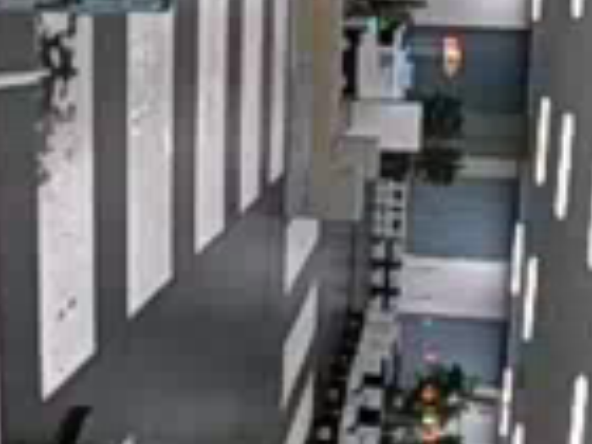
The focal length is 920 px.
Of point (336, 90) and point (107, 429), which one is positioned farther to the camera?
point (336, 90)

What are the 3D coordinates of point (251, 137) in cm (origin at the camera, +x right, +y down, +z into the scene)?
(-26.0, -50.1, 537.7)

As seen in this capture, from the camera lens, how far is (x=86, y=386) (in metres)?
2.959

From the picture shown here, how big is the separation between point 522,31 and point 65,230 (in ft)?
34.526

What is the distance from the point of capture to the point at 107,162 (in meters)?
3.006

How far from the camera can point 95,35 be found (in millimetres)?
2812

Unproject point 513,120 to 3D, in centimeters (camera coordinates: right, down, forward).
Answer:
(294.6, -138.5, 1237.1)

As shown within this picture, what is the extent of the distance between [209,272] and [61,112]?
205.6 centimetres

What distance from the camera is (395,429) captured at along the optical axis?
10541 millimetres

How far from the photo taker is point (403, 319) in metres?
13.041

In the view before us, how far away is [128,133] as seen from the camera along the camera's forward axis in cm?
320.5

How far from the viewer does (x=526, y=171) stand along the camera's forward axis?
1232.0 cm

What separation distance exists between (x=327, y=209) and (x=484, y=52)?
6.412 m

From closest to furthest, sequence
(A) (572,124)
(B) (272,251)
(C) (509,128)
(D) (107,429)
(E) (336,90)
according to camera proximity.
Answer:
(D) (107,429) → (B) (272,251) → (E) (336,90) → (A) (572,124) → (C) (509,128)

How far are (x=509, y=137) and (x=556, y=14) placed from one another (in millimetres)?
1833

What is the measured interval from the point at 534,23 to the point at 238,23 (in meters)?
7.985

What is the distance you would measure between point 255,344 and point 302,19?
2454mm

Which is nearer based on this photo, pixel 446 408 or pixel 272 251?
pixel 272 251

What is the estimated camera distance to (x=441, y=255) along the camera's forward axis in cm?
1279.5

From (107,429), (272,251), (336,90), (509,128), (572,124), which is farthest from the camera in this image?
(509,128)

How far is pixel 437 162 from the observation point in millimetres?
12692

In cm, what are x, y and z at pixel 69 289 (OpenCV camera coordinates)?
(-67.7, 20.0, 276.0)
